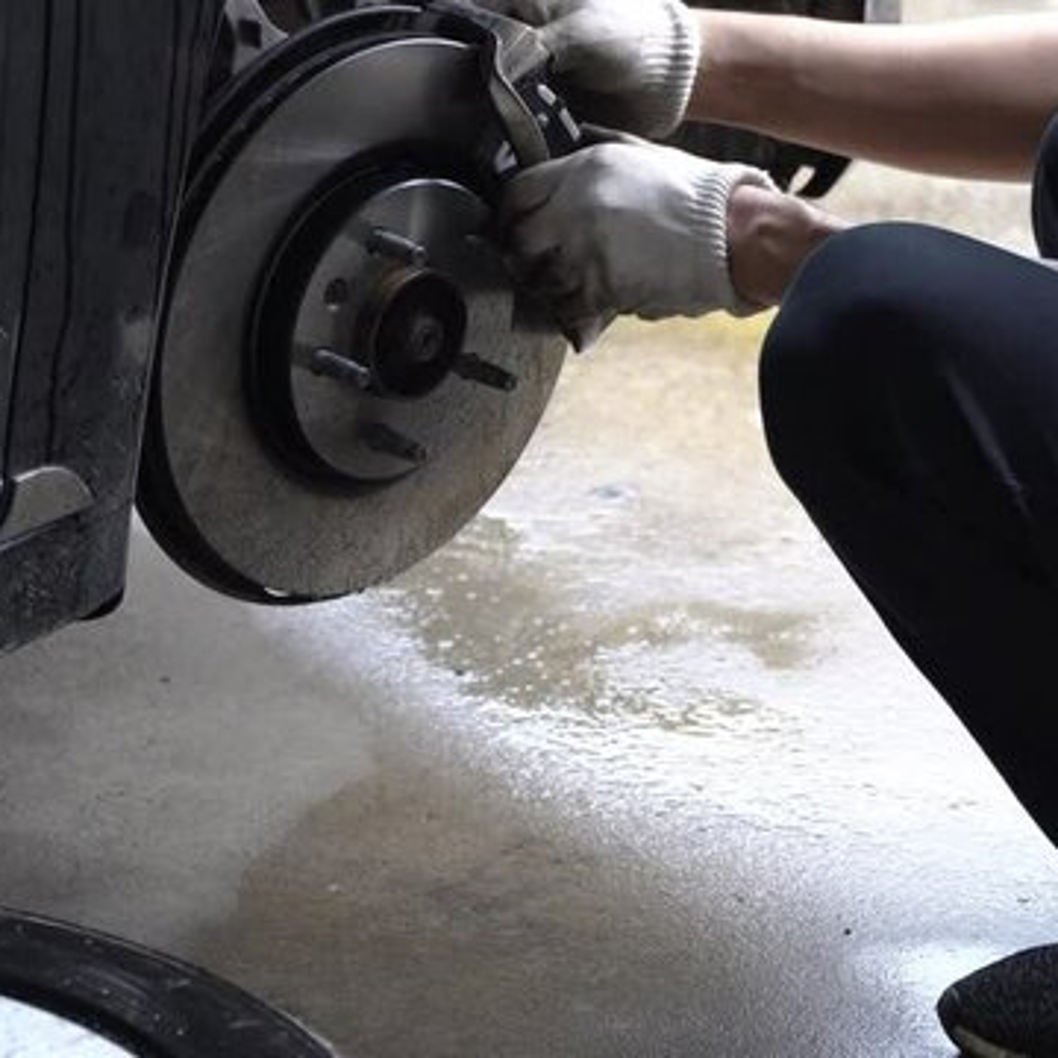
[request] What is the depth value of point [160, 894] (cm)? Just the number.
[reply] 199.9
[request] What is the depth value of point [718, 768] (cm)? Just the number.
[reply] 217.4
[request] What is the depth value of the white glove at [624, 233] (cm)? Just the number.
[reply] 189.1
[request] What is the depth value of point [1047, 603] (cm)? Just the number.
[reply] 175.9
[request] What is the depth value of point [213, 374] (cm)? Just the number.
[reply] 180.4
